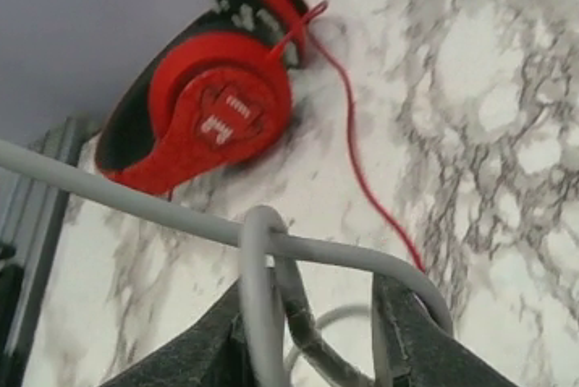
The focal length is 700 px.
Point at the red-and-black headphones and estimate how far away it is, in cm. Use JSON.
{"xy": [202, 114], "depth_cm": 41.3}
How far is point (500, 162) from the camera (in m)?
0.340
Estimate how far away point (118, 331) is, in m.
0.435
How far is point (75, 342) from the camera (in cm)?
45.5
